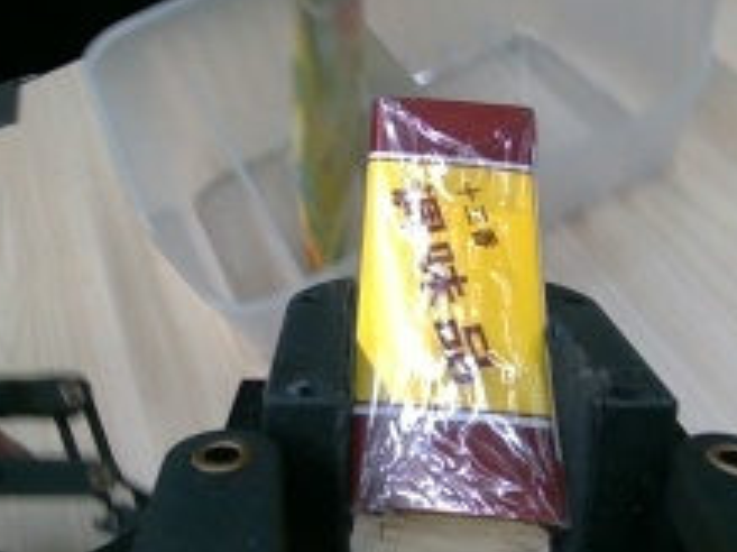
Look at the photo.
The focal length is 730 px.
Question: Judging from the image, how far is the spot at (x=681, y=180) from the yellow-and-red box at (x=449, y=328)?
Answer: Approximately 276 mm

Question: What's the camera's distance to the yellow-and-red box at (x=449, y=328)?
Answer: Approximately 89 mm

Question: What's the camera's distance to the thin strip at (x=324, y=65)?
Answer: Approximately 219 mm

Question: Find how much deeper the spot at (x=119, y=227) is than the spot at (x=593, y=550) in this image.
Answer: Approximately 297 mm

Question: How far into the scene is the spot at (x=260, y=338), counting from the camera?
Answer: Approximately 288 mm

